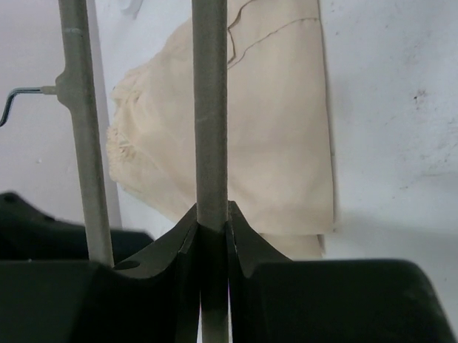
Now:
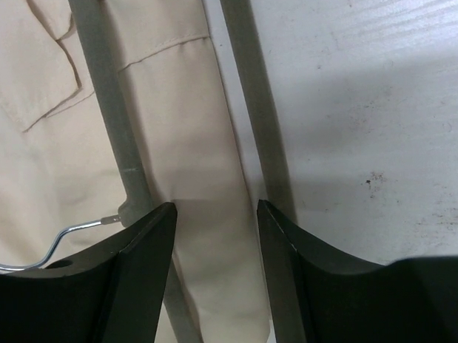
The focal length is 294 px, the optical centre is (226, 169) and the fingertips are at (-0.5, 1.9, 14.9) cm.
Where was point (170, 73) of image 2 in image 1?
[292, 37]
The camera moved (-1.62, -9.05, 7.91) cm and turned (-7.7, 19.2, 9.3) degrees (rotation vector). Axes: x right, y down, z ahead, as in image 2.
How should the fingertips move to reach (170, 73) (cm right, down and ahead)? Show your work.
In image 1: (292, 37)
Lens distortion: small
Without the rotation = (292, 37) rotated by (7.7, -19.2, -9.3) degrees = (167, -14)
Shift in y = -14 − 73 = -87 px
Pixels from centre = -14 − 169 = -183 px
Depth = (focal length × move down − pixels from centre × move ahead) / shift = (294 × (-9.05) − (-183) × 7.91) / (-87) = (-2660.7 − (-1447.53)) / (-87) = -1213.17 / (-87) = 13.9 cm
Right of the camera = (x − centre x) × depth / focal length = (170 − 226) × 13.9 / 294 = -2.6 cm
Down from the camera = (y − centre y) × depth / focal length = (73 − 169) × 13.9 / 294 = -4.5 cm
From the fingertips = (right, down, depth) − fingertips = (-2.6, -4.5, 13.9) − (-0.5, 1.9, 14.9) = (-2.1, -6.4, -1.0) cm
Between the fingers? no
